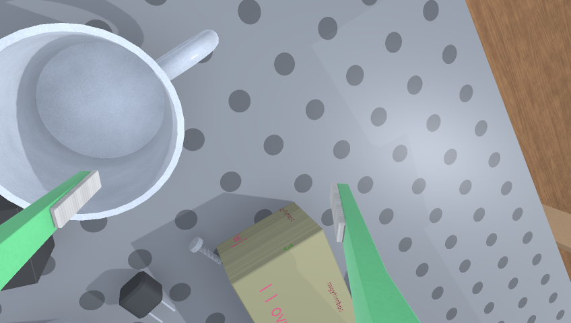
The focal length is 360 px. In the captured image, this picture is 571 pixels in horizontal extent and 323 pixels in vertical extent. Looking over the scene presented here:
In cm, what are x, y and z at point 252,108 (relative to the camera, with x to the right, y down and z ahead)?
(-2.6, -4.1, 27.8)

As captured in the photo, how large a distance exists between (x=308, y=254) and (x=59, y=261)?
0.587 feet

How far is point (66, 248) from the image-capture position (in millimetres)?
256

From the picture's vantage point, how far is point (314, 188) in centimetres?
31.8

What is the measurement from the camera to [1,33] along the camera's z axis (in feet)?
0.694

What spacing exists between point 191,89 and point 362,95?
145 millimetres

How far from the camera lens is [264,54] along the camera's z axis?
0.889 feet

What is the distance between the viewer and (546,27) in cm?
166.9

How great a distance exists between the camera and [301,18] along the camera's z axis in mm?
274

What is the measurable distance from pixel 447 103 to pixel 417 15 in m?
0.091

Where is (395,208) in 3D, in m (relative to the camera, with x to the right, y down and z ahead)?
(0.110, 0.047, 0.358)

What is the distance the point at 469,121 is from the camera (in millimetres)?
364

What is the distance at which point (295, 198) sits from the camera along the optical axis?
31.4 centimetres

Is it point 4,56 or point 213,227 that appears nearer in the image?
point 4,56

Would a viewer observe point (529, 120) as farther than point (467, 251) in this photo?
Yes

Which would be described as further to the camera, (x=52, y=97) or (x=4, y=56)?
(x=52, y=97)

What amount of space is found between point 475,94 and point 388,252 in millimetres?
182
